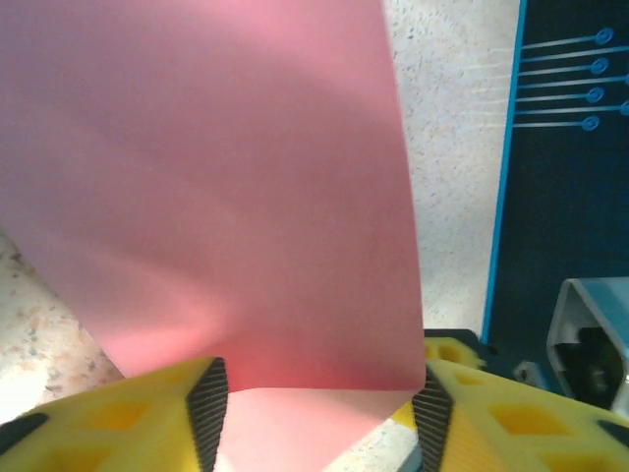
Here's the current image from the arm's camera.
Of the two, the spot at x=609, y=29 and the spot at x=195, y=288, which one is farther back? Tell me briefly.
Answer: Probably the spot at x=609, y=29.
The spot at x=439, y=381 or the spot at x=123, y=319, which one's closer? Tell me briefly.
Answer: I'd say the spot at x=439, y=381.
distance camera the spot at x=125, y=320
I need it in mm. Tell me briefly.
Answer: 116 mm from the camera.
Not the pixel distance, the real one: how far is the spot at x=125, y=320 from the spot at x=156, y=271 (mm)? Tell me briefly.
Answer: 18 mm or so.
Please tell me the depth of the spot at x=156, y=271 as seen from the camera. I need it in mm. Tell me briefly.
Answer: Approximately 114 mm.
